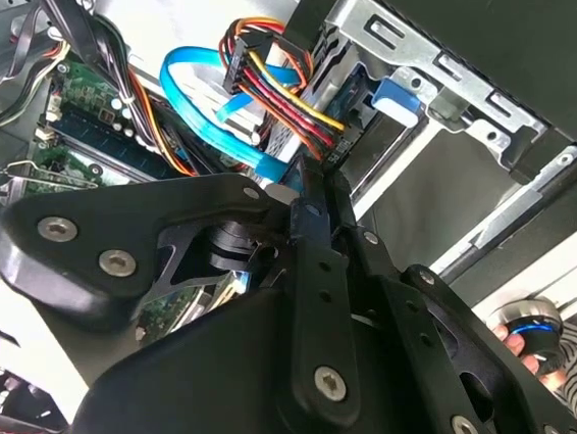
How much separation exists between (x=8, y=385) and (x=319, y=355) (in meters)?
0.352

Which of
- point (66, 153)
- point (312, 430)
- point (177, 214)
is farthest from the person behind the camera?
point (66, 153)

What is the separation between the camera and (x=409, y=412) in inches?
2.98

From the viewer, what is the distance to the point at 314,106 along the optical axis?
15.7 centimetres

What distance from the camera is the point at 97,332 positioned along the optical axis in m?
0.072

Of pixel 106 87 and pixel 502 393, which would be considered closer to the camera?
pixel 502 393

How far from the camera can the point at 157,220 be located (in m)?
0.088

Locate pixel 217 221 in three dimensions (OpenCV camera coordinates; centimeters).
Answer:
(-1.8, 0.1, 10.4)

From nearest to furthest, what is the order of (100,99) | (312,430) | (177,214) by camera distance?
(312,430) → (177,214) → (100,99)

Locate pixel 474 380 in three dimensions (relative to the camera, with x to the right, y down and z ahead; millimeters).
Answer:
(48, 42, 104)

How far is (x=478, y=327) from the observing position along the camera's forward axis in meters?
0.110

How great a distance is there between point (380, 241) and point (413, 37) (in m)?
0.063

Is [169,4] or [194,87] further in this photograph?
[194,87]

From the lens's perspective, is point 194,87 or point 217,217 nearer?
point 217,217

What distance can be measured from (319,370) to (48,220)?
0.056 m

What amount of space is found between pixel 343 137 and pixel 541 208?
0.254 feet

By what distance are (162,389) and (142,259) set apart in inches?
1.00

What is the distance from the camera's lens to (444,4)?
0.107m

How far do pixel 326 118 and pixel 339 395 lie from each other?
10.4cm

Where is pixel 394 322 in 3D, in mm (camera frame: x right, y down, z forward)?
(24, 23, 91)

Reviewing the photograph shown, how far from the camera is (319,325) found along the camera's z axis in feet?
0.253

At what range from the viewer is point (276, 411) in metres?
0.066

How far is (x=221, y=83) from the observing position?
29.5 cm
